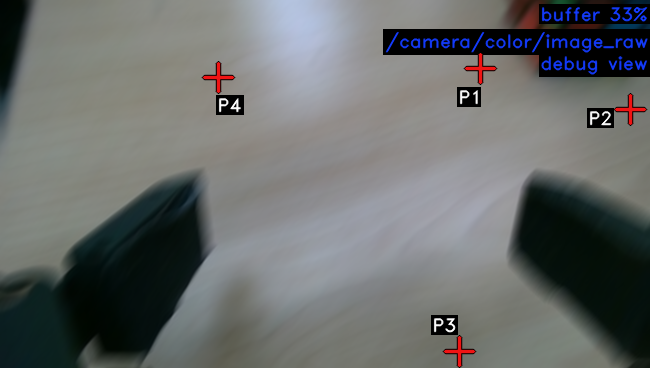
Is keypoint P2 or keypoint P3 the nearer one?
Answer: Keypoint P3.
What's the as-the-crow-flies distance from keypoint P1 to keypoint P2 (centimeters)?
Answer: 8 centimeters.
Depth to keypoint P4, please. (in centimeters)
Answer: 17 centimeters.
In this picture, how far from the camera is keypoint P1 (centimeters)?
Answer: 18 centimeters.
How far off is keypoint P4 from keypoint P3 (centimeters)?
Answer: 16 centimeters.
